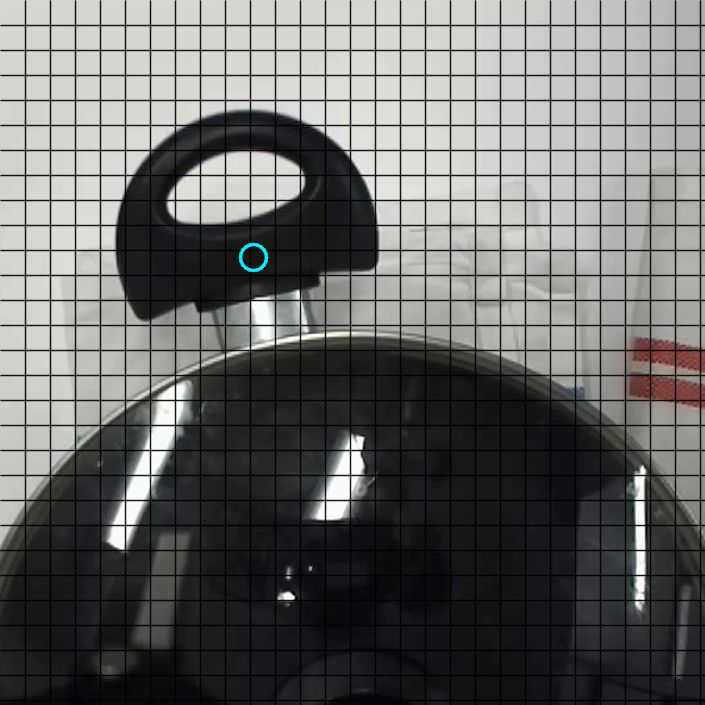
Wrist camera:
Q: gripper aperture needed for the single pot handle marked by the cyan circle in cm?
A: around 5.6 cm
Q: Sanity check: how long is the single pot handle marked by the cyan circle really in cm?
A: around 7.9 cm
